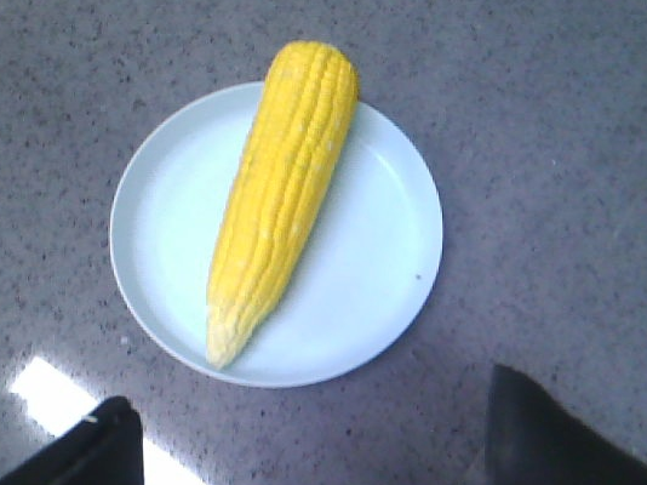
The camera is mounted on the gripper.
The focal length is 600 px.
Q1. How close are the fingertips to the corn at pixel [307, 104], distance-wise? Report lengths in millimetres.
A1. 225mm

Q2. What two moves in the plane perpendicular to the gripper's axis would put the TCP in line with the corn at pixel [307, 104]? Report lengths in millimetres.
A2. 5mm left; 43mm up

